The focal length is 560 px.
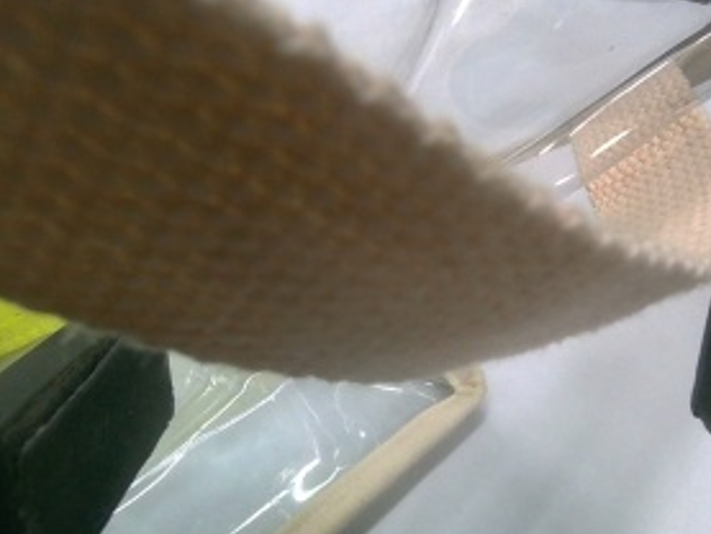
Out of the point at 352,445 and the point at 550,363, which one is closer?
the point at 352,445

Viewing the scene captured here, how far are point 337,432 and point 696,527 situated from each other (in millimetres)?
104

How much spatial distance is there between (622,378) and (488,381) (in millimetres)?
48

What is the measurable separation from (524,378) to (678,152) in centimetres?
9.7

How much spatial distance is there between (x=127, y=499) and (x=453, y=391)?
91 mm

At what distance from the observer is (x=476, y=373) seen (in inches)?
6.97

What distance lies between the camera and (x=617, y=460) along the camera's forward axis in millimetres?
162

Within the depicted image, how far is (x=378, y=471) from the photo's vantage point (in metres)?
0.14

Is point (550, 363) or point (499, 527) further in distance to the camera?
point (550, 363)

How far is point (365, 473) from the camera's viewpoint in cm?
14.0

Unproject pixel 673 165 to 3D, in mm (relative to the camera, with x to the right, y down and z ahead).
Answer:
(60, -19, 103)

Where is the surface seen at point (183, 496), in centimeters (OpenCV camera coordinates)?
(-4.2, 5.6, 13.6)

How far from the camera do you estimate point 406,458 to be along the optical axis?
0.14 meters

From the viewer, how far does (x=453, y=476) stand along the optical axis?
0.500 feet

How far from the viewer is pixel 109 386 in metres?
0.07

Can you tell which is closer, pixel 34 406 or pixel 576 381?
pixel 34 406

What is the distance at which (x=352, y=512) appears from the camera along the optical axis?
133 millimetres
